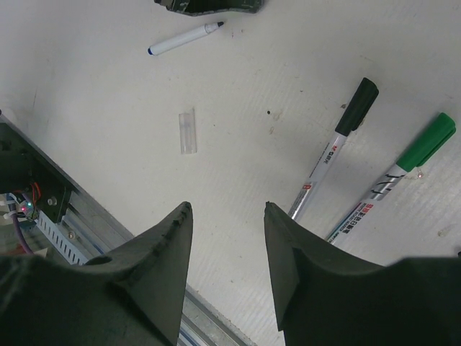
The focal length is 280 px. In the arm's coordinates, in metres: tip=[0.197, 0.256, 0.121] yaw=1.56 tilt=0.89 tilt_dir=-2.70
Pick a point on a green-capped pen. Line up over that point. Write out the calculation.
Green-capped pen: pixel (441, 129)
Where the gripper would land: (287, 184)
Gap right in the image ≈ 0.104 m
Gap up in the image ≈ 0.044 m
Image right, in the arm's axes = (cos(yaw), sin(yaw)) = (cos(1.56), sin(1.56)) = (0.011, 1.000)
Image up, in the arm's axes = (-sin(yaw), cos(yaw)) = (-1.000, 0.011)
Move = gap right × image right + gap up × image up = 0.104 × (0.011, 1.000) + 0.044 × (-1.000, 0.011) = (-0.043, 0.104) m
Target = tip + move = (0.197, 0.256) + (-0.043, 0.104) = (0.154, 0.360) m
Length of the move = √((-0.043)² + 0.104²) = 0.113 m
Already lined up (within 0.02 m)? 0.113 ≥ 0.02, so no
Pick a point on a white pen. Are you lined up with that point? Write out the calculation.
White pen: pixel (155, 50)
Where the gripper would land: (287, 184)
Gap right in the image ≈ -0.136 m
Gap up in the image ≈ 0.130 m
Image right, in the arm's axes = (cos(yaw), sin(yaw)) = (cos(1.56), sin(1.56)) = (0.011, 1.000)
Image up, in the arm's axes = (-sin(yaw), cos(yaw)) = (-1.000, 0.011)
Move = gap right × image right + gap up × image up = -0.136 × (0.011, 1.000) + 0.130 × (-1.000, 0.011) = (-0.131, -0.135) m
Target = tip + move = (0.197, 0.256) + (-0.131, -0.135) = (0.066, 0.121) m
Length of the move = √((-0.131)² + (-0.135)²) = 0.188 m
Lined up (within 0.02 m)? 0.188 ≥ 0.02, so no
